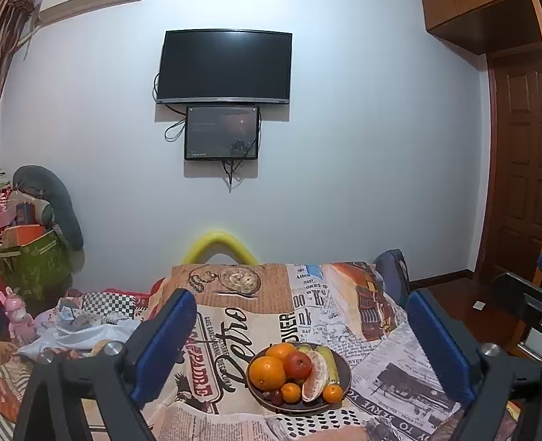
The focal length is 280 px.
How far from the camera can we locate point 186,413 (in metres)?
0.348

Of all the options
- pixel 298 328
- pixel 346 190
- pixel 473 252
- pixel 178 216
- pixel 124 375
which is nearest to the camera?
pixel 124 375

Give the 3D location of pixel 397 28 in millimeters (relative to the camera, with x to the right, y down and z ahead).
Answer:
(849, -1364, 1445)

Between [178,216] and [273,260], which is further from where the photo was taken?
[273,260]

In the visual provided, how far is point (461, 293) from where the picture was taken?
1.785m

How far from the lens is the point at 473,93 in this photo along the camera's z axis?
1653 mm

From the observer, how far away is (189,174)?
1475mm

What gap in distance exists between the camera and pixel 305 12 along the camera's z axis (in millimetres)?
1348

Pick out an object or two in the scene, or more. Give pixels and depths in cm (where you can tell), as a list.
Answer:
- newspaper-print cloth (231, 432): 33.6 cm
- peeled citrus segment (317, 376): 41.0 cm
- pink toy (18, 315)
- dark plate (302, 410): 36.6 cm

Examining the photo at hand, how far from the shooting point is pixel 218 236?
1537 mm

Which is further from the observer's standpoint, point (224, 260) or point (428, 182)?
point (428, 182)

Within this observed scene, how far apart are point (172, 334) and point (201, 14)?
5.775ft

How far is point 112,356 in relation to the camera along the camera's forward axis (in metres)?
0.073

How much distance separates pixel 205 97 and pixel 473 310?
225.5 cm

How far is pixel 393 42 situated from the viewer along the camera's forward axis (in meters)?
1.469

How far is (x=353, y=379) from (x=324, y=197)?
4.183ft

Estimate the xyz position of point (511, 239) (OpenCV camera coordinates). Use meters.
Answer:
(1.842, 0.167, 1.520)

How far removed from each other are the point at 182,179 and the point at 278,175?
0.545 meters
